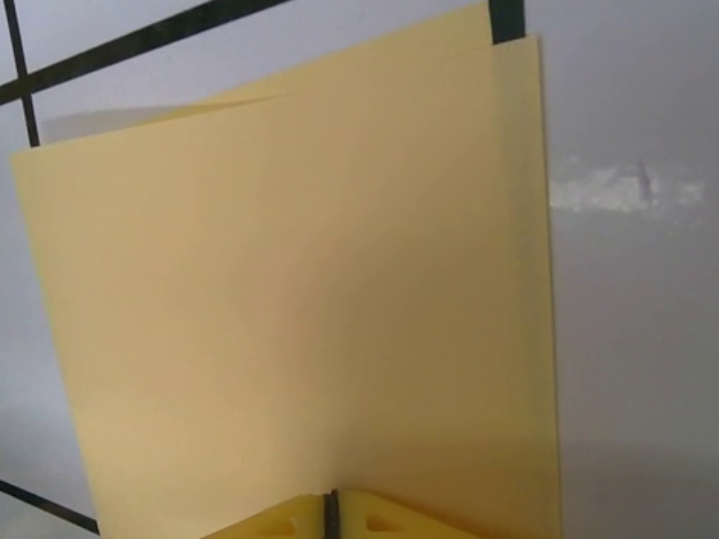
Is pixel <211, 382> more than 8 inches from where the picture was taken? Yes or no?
No
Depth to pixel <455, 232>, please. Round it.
Estimated at 3 inches.
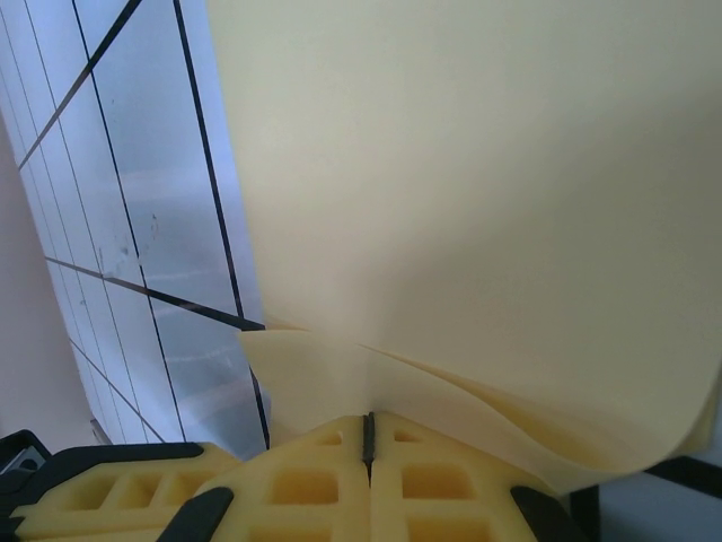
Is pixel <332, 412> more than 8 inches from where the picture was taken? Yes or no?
No
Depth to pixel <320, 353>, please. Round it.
Estimated at 4 inches.
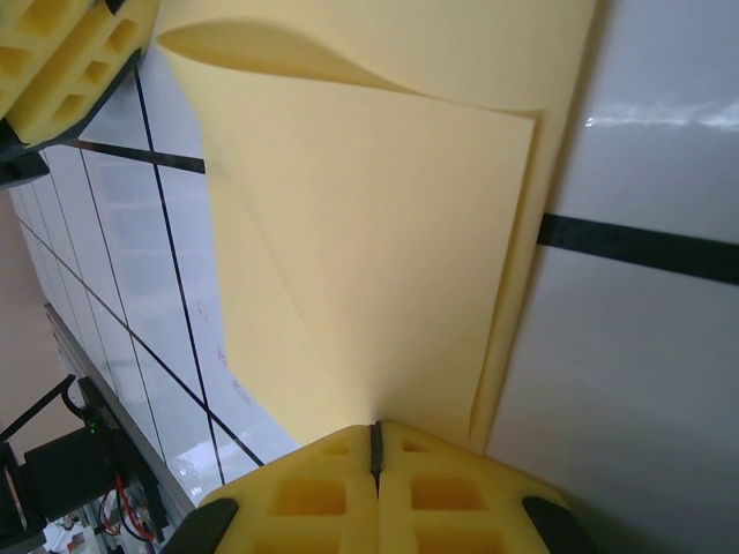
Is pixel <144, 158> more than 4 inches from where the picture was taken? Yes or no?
Yes
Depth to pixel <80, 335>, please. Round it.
Estimated at 17 inches.
